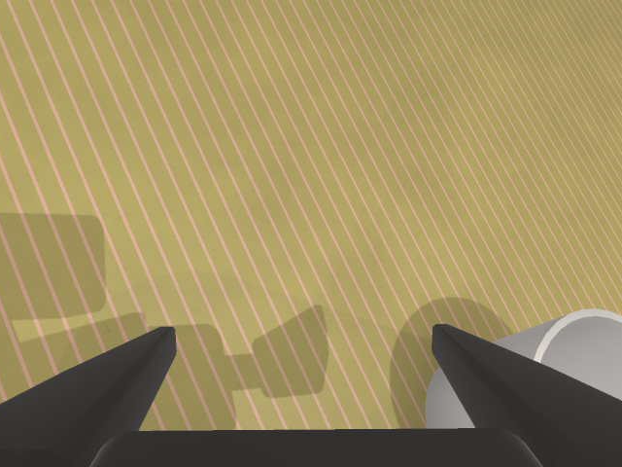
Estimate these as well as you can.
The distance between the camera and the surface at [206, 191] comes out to 220 millimeters.
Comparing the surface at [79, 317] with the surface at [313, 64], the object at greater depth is the surface at [313, 64].
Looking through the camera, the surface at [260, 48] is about 257 millimeters away.
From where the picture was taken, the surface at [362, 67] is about 282 millimeters away.
